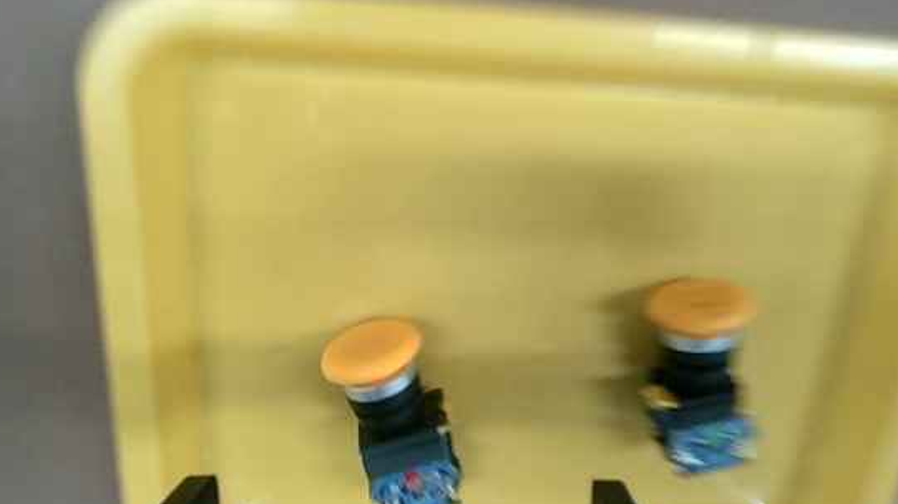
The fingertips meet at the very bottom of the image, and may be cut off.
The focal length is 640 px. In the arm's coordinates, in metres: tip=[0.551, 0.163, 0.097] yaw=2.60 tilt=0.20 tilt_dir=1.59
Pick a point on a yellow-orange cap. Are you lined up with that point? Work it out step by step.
Yellow-orange cap: pixel (369, 355)
Going straight down, the gripper lands at: (401, 363)
Offset right in the image ≈ -0.012 m
Offset up in the image ≈ 0.002 m
Image right, in the arm's axes = (cos(yaw), sin(yaw)) = (cos(2.60), sin(2.60)) = (-0.857, 0.516)
Image up, in the arm's axes = (-sin(yaw), cos(yaw)) = (-0.516, -0.857)
Move = offset right * image right + offset up * image up = -0.012 * (-0.857, 0.516) + 0.002 * (-0.516, -0.857) = (0.009, -0.008) m
New position = tip + move = (0.551, 0.163) + (0.009, -0.008) = (0.560, 0.155) m
Distance to move = sqrt(0.009^2 + (-0.008)^2) = 0.012 m
Lined up (within 0.02 m)? 0.012 < 0.02, so yes
